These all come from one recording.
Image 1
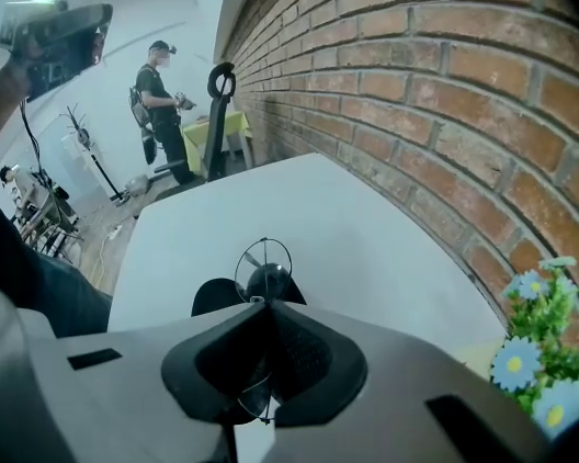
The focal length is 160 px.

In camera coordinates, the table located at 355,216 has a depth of 0.326 metres.
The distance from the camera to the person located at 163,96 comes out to 1.009 metres.
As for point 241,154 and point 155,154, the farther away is point 241,154.
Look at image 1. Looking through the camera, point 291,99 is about 0.549 metres away.
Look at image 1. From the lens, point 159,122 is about 1.121 metres away.
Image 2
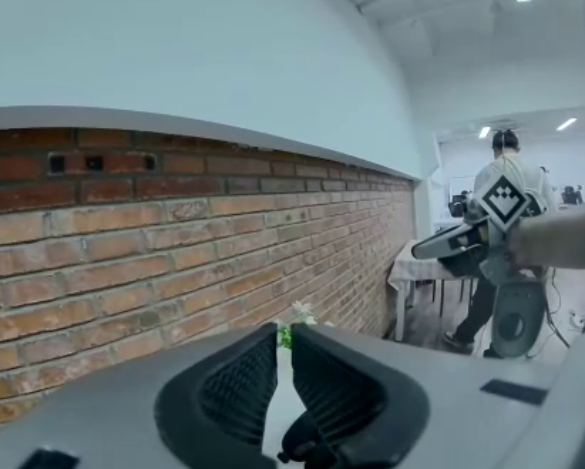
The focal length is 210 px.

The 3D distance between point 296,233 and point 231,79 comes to 0.556 metres.
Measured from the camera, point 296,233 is 0.812 metres away.
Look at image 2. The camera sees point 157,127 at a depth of 0.355 metres.
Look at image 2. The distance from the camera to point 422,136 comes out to 2.438 metres.
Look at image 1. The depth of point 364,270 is 0.250 metres.
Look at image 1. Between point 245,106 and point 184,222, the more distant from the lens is point 245,106.
